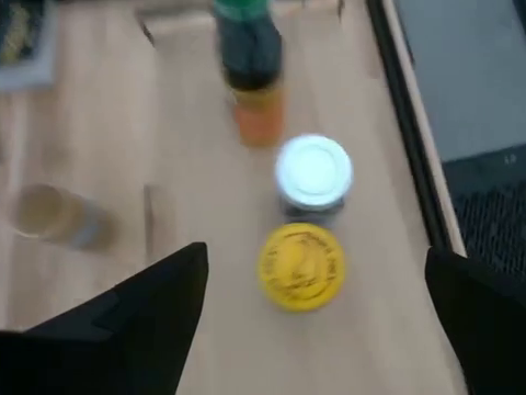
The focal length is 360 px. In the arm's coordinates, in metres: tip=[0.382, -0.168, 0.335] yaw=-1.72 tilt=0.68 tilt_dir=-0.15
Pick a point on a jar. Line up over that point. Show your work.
Jar: pixel (313, 164)
Where the gripper would land: (293, 306)
Gap right in the picture: about 0.006 m
Gap up in the picture: about 0.072 m
Picture right, in the arm's axes = (cos(yaw), sin(yaw)) = (cos(-1.72), sin(-1.72)) = (-0.149, -0.989)
Picture up, in the arm's axes = (-sin(yaw), cos(yaw)) = (0.989, -0.149)
Move = gap right * picture right + gap up * picture up = 0.006 * (-0.149, -0.989) + 0.072 * (0.989, -0.149) = (0.070, -0.017) m
Goal = tip + move = (0.382, -0.168) + (0.070, -0.017) = (0.452, -0.185) m
Distance to move = sqrt(0.070^2 + (-0.017)^2) = 0.072 m
Lined up to begin with (within 0.02 m)? 0.072 >= 0.02, so no
